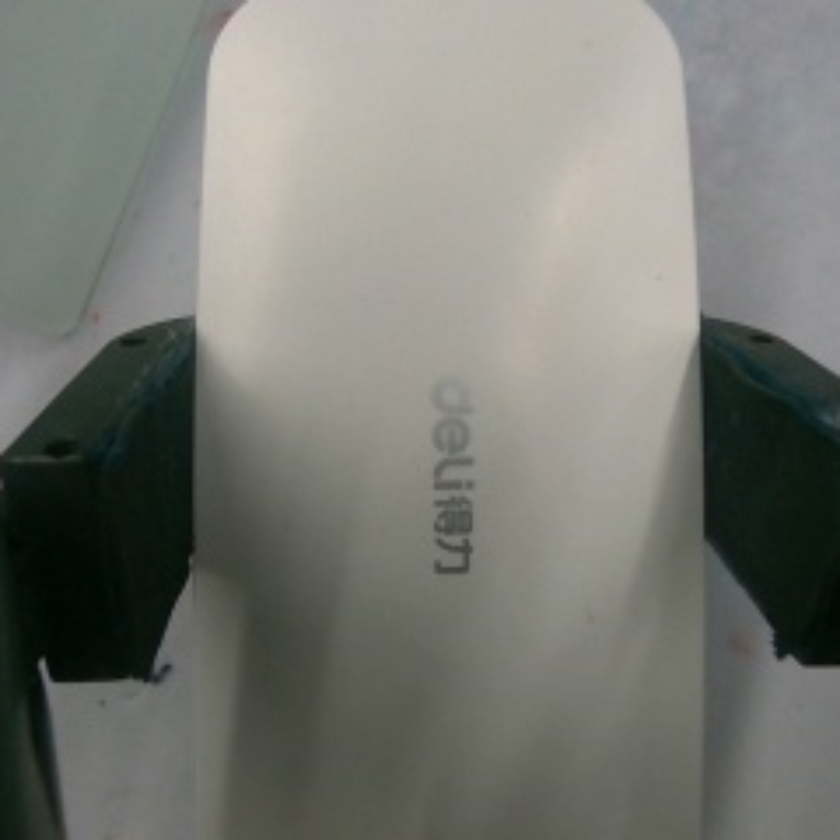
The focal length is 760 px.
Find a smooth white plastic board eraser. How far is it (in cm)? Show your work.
Location: (446, 579)
Opposite edges: (197, 420), (698, 420)
Size in pixels = 698 − 197 = 501 px
Physical size ≈ 6.5 cm
Depth = focal length × physical size ÷ size in pixels = 760 × 6.5 ÷ 501 = 9.9 cm
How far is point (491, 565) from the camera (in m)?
0.097
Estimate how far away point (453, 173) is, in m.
0.098
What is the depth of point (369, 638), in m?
0.098
